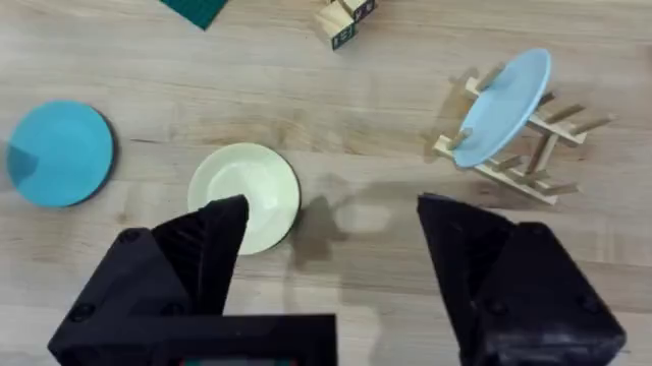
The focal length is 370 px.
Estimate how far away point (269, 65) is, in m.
0.405
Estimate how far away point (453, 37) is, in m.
0.399
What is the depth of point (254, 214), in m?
0.383
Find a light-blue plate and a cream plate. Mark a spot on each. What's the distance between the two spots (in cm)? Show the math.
Light-blue plate: at (503, 107), depth ≈ 31.4 cm
Cream plate: at (242, 169), depth ≈ 39.1 cm
Difference across the image ≈ 24.3 cm
Depth difference = 39.1 - 31.4 = 7.7 cm
Total distance = √(difference across the image² + depth difference²) = √(24.3² + 7.7²) = 25.5 cm
